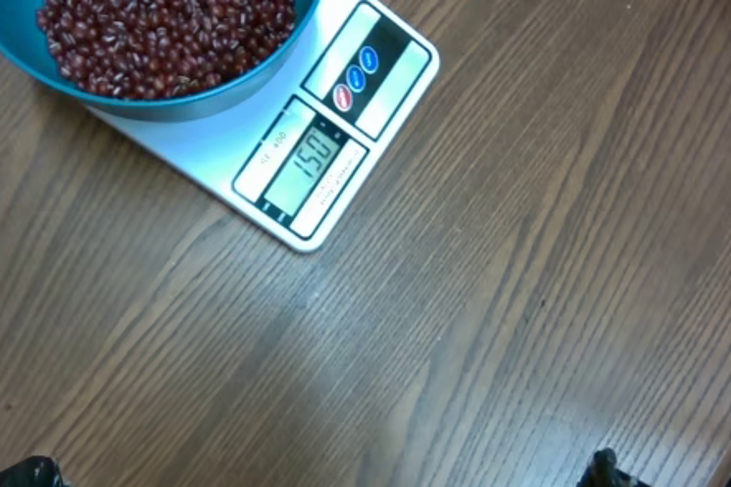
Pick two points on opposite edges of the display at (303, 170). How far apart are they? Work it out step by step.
Real size ≈ 5.1 cm
Endpoints: (279, 207), (326, 135)
Size in the image = √((326 − 279)² + (207 − 135)²) = 86 px
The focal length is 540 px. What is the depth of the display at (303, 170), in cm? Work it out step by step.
Distance = focal length × real size / size in the image = 540 × 5.1 / 86 = 32.0 cm
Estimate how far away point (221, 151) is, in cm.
30.6
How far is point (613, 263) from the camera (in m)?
0.346
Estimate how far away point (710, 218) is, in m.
0.354
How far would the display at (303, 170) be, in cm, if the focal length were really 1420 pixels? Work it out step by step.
Distance = focal length × real size / size in the image = 1420 × 5.1 / 86 = 84.2 cm
